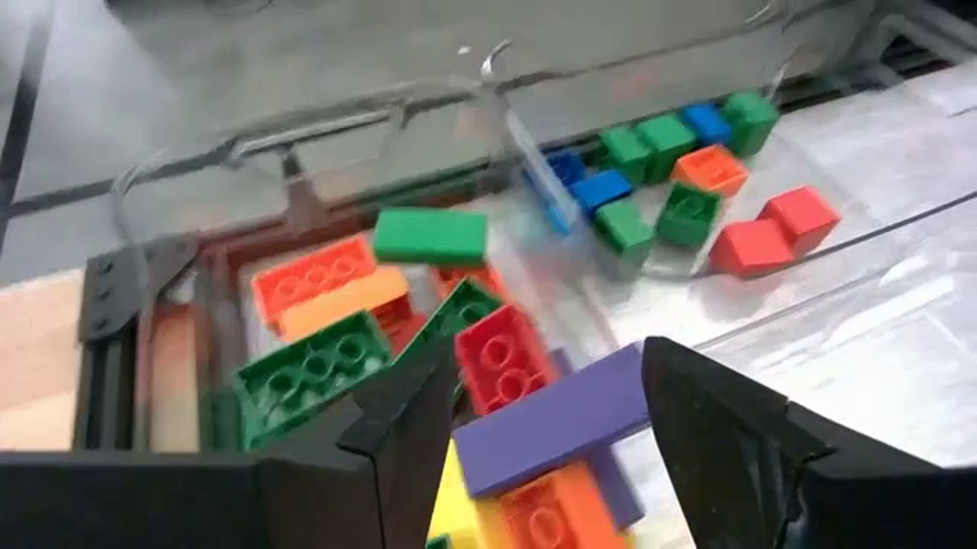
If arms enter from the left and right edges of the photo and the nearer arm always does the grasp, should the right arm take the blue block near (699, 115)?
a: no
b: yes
b: yes

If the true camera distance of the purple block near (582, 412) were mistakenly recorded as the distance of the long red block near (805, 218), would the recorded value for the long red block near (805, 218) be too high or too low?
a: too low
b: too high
a: too low

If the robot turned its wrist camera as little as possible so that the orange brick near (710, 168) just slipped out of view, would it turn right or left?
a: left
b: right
a: left

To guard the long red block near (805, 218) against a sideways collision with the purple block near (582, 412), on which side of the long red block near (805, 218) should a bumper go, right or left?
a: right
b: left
b: left

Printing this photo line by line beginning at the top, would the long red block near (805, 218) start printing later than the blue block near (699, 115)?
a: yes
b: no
a: yes

